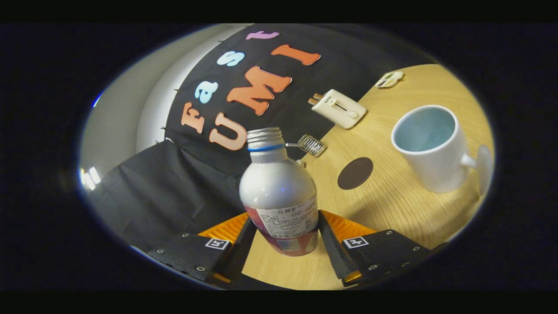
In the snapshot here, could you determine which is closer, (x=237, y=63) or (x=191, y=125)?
(x=237, y=63)

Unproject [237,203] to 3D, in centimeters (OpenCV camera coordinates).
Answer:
(-42.4, 44.1, 124.4)

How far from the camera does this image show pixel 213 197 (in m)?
1.180

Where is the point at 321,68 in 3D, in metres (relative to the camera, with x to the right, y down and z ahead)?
(0.230, -0.639, 0.644)

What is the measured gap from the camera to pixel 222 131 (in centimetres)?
107.6

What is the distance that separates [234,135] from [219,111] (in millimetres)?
257

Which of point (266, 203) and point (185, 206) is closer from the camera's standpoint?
point (266, 203)

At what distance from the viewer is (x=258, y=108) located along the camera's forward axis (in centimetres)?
90.5

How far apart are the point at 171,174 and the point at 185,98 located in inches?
32.72

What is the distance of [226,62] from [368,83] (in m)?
0.965

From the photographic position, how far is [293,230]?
106 millimetres

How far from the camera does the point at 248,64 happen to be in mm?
706

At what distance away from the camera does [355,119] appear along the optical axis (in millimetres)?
451

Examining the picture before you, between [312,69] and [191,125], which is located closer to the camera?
[312,69]

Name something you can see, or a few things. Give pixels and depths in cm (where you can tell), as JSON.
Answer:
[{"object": "white toaster", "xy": [339, 109], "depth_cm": 45.4}, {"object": "cup", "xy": [429, 148]}, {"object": "small wire rack", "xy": [310, 144]}, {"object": "coaster", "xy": [355, 173]}, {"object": "desk", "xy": [392, 213]}, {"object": "bottle", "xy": [279, 196], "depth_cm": 9.5}]

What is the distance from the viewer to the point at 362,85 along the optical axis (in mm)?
644

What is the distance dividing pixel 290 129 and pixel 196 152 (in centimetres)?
99.6

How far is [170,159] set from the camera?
44.93 inches
